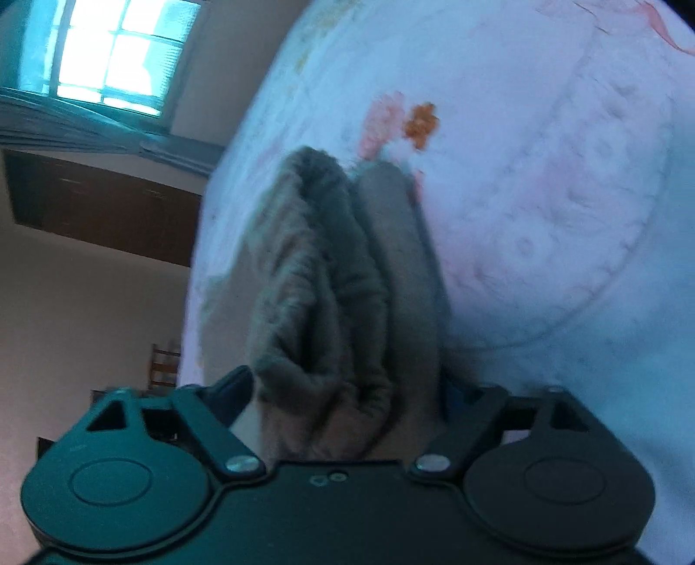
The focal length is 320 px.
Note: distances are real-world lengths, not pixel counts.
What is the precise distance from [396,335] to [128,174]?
2375 millimetres

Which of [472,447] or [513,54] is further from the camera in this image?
[513,54]

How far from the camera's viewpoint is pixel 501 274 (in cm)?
11.0

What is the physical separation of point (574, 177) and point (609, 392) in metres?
0.072

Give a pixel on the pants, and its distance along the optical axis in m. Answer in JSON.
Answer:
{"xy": [313, 270], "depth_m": 0.119}

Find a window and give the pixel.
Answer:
(117,52)

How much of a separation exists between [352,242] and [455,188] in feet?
0.180

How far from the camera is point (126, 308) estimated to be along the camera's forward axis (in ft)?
7.441

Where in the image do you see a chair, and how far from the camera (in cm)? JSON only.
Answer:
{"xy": [165, 361], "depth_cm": 218.4}

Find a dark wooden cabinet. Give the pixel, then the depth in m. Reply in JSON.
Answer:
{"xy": [104, 204], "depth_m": 1.927}

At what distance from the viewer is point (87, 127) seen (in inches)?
50.34

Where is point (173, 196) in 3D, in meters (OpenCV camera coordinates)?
(-1.207, -0.717, 2.016)

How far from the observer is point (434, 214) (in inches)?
5.70

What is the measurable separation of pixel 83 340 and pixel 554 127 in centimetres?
280.1

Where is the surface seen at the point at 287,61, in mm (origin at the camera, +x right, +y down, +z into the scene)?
(-141, -602, 664)

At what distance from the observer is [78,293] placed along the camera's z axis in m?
2.040

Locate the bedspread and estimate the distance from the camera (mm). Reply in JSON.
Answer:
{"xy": [543, 217], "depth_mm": 97}

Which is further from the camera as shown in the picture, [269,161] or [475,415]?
[269,161]

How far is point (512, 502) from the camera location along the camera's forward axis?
0.141 ft

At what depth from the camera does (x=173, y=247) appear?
245.7cm

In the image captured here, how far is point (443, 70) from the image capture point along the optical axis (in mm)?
155

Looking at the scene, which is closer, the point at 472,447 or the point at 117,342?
the point at 472,447
